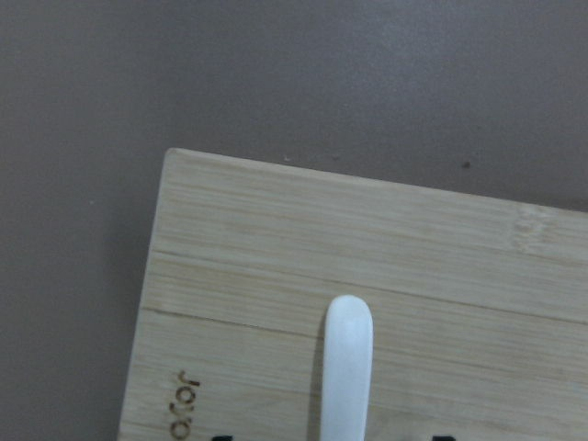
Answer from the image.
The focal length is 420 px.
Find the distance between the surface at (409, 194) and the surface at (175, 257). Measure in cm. 9.4
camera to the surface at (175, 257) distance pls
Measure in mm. 165
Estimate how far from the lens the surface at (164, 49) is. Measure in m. 0.183
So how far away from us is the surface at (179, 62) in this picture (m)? 0.182
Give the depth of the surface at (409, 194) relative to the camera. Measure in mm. 164
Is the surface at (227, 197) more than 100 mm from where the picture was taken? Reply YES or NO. YES.
